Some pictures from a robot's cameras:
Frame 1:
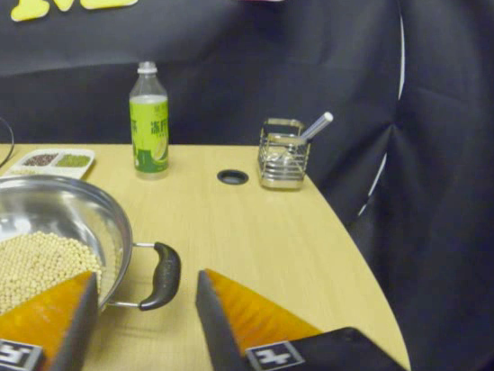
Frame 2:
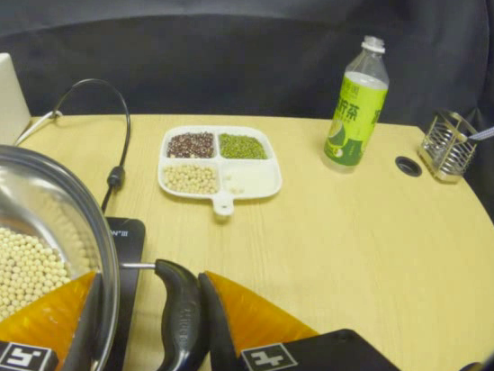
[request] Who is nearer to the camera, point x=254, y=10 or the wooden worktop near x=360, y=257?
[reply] The wooden worktop near x=360, y=257 is nearer.
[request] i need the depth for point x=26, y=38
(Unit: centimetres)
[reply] 37.9 centimetres or so.
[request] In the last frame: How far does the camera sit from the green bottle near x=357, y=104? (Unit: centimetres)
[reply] About 36.1 centimetres.
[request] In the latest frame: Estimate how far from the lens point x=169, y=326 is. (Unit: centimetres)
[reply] About 10.5 centimetres.
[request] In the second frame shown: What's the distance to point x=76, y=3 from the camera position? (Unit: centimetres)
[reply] The camera is 37.8 centimetres from point x=76, y=3.
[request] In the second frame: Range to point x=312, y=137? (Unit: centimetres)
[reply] Approximately 50.0 centimetres.
